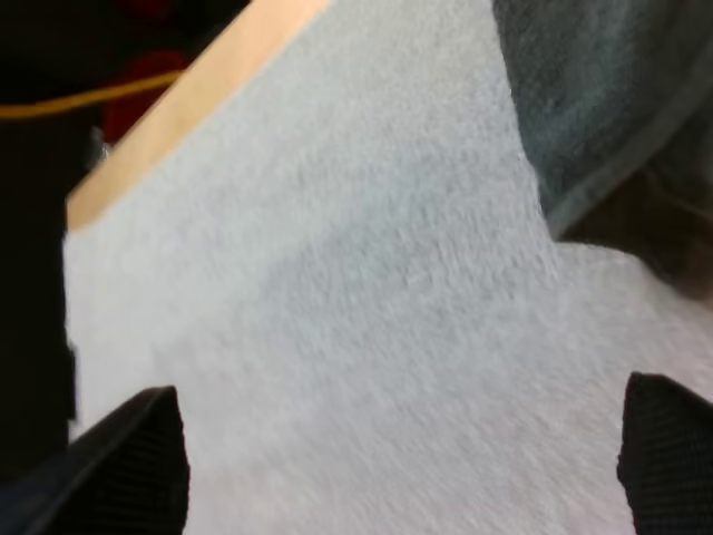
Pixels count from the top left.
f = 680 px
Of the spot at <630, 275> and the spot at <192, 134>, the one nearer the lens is the spot at <630, 275>.
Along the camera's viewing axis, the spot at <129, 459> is 87 mm out.
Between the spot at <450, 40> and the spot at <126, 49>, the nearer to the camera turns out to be the spot at <450, 40>.
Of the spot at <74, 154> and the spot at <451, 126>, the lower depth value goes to the spot at <451, 126>.
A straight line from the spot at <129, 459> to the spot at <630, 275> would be 208 mm long.
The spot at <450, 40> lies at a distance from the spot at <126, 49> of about 985 mm.
